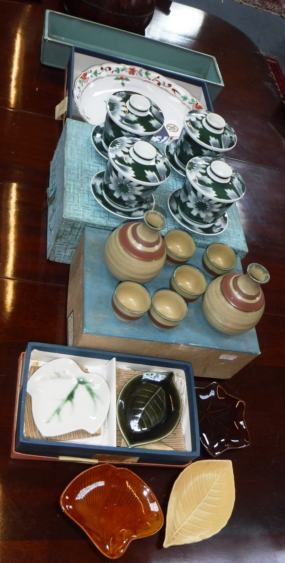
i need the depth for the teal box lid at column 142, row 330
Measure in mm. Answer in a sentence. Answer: The estimated depth of the teal box lid at column 142, row 330 from the camera is 852 millimetres.
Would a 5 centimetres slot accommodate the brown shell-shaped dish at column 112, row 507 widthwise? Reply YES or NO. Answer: NO
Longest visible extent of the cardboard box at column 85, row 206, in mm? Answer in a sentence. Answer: The overall length of the cardboard box at column 85, row 206 works out to 308 millimetres.
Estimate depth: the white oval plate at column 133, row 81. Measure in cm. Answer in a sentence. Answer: Along the camera's viewing axis, the white oval plate at column 133, row 81 is 126.2 centimetres out.
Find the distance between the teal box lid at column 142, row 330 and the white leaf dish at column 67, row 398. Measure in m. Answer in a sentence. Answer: The teal box lid at column 142, row 330 and the white leaf dish at column 67, row 398 sit about 0.132 metres from each other.
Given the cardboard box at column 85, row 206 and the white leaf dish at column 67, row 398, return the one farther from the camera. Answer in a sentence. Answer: Between the cardboard box at column 85, row 206 and the white leaf dish at column 67, row 398, the one lying at greater depth is the cardboard box.
